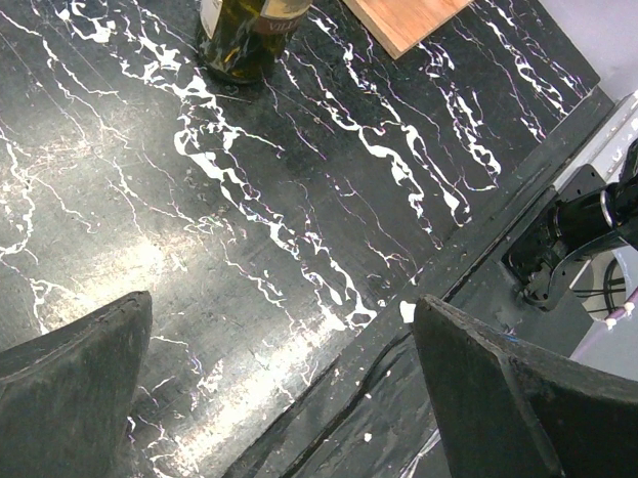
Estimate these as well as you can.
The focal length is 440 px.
would 10 cm of forward travel leave the gripper short of the bottle at [246, 26]
(yes/no)
yes
Relative to the hand, does the bottle at [246, 26] fall on the left or right?
left
